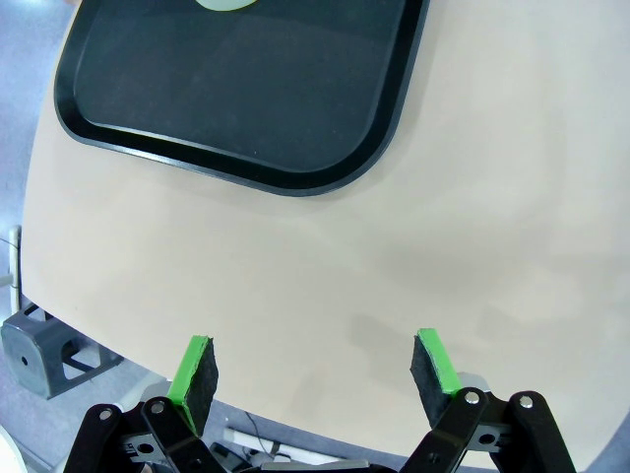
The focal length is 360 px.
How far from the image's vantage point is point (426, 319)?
0.22m

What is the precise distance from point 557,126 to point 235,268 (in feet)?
0.78

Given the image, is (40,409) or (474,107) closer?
(474,107)

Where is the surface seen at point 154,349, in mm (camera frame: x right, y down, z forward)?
(-124, 82, 248)

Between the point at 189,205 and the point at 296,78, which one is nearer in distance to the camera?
the point at 296,78

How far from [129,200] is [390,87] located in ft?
0.63

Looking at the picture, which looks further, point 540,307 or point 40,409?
point 40,409

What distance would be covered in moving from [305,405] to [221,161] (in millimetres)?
177

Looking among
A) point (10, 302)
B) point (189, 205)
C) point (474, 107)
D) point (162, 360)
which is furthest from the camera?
point (10, 302)

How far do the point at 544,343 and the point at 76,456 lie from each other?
0.27 meters

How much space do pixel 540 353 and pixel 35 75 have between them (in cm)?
188.3

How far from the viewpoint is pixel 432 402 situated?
0.341ft

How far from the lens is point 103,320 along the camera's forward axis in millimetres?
252

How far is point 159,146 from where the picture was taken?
8.48 inches

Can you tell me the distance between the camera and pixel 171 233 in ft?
0.76

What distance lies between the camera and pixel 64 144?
234mm

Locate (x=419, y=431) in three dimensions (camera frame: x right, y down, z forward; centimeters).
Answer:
(7.9, 14.0, 23.3)

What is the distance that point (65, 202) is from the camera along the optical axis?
0.790 feet

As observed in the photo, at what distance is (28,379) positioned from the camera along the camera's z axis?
878mm

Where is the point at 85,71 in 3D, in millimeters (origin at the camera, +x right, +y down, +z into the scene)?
(-183, -136, 219)

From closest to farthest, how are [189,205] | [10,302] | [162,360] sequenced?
[189,205] < [162,360] < [10,302]

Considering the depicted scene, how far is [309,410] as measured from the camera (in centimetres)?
24.0

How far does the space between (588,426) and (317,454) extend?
1.06 metres
